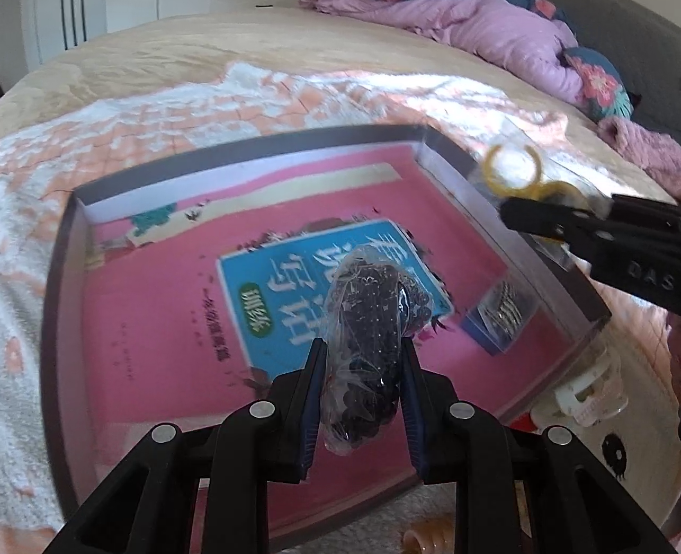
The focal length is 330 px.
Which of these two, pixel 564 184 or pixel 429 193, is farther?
pixel 429 193

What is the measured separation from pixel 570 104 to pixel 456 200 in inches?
33.91

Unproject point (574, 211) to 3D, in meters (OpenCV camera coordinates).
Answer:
(0.112, -0.031, 0.125)

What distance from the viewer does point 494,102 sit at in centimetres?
46.9

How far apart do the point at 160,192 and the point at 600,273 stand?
0.864 feet

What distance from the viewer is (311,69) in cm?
45.2

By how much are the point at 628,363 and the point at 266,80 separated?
18.56 inches

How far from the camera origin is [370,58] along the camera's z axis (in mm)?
562

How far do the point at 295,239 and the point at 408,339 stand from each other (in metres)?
0.11

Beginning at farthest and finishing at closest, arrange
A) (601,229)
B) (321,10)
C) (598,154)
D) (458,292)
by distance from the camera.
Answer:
(321,10)
(598,154)
(458,292)
(601,229)

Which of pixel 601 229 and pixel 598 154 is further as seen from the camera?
pixel 598 154

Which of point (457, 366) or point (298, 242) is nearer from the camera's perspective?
point (457, 366)

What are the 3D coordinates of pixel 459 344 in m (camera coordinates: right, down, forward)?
(0.068, 0.039, 0.175)

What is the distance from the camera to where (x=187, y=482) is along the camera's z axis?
62 millimetres

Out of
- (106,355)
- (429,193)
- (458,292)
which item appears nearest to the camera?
(106,355)

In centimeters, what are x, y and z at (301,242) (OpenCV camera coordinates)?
(-2.4, -2.2, 20.3)

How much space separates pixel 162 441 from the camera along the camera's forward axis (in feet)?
0.21

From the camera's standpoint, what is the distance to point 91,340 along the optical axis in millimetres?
143

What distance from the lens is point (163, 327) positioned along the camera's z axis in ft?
0.51

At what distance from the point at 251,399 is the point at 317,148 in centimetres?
19.2

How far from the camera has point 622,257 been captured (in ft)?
0.28

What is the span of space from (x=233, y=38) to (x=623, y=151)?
0.96 metres

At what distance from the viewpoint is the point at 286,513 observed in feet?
0.37
